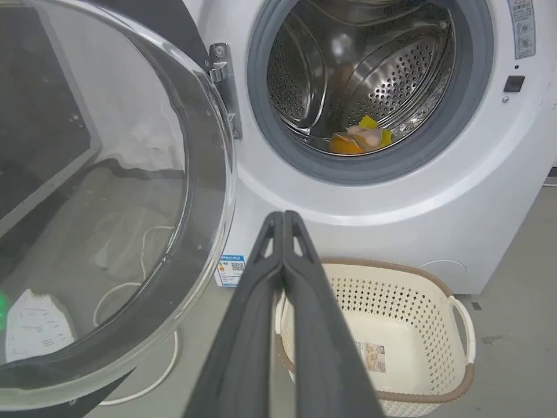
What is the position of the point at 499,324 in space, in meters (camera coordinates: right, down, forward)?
(0.483, 0.253, 0.592)

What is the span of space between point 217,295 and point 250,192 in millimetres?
334

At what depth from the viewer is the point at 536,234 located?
2.542 feet

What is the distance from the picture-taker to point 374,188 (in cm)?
49.8

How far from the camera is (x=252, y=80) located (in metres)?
0.411

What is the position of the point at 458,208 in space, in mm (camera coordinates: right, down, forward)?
(314, -1, 480)

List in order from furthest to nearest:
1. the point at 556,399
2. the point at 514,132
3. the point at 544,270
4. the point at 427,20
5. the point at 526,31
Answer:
the point at 544,270 → the point at 427,20 → the point at 556,399 → the point at 514,132 → the point at 526,31

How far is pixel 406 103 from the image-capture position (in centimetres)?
67.4

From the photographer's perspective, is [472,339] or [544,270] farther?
[544,270]

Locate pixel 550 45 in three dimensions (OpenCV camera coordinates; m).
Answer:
(0.350, -0.210, 0.327)

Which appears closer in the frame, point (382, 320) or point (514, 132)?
point (514, 132)

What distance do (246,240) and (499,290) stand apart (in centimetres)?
61.4

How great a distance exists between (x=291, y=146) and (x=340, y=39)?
1.325ft

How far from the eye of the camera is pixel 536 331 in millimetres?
568

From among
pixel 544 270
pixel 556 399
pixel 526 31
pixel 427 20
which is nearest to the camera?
pixel 526 31

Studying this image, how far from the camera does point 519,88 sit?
369 millimetres

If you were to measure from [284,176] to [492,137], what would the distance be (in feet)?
1.103

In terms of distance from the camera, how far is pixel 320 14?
64.7cm

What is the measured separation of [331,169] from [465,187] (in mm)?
226

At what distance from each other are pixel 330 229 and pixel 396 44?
1.606ft

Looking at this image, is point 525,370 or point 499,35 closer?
point 499,35

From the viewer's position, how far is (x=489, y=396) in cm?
48.9

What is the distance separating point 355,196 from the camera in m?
0.512
